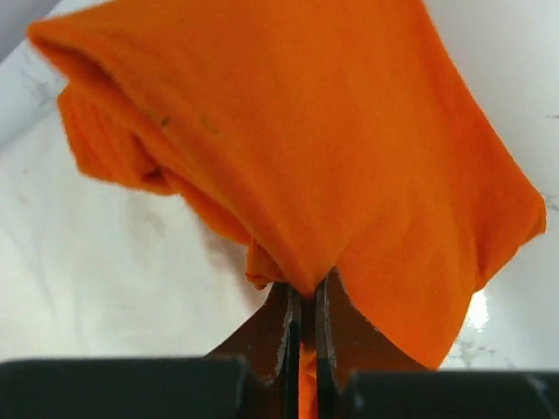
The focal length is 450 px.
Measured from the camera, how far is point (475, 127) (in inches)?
9.89

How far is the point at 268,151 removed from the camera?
129 mm

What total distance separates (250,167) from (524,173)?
21.6 centimetres

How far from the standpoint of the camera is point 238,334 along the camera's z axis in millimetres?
91

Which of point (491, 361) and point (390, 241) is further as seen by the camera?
point (491, 361)

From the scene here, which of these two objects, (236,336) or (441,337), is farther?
(441,337)

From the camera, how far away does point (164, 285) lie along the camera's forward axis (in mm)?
285

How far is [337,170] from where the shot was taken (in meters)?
0.147

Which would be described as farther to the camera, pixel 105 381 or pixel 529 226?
pixel 529 226

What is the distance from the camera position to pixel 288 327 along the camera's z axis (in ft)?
0.306

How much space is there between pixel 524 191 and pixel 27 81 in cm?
37.0

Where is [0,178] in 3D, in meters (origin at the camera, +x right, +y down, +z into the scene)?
(-0.183, -0.020, 0.312)

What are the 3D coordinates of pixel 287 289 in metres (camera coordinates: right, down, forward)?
(0.002, 0.021, 0.119)

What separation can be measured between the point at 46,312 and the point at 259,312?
28.2 centimetres

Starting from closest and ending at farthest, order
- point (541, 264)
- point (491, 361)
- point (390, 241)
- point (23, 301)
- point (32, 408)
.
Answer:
point (32, 408) < point (390, 241) < point (541, 264) < point (491, 361) < point (23, 301)

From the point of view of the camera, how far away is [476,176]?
0.818ft

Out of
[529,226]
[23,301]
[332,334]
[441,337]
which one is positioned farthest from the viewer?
[23,301]

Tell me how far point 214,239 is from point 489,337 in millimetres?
201

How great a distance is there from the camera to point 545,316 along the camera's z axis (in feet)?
0.938

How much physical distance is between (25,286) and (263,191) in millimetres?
274

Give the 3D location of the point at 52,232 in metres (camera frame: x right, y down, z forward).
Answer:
(-0.146, 0.015, 0.304)

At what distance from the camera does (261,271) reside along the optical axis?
124 mm

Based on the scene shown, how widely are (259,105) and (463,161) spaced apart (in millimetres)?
160
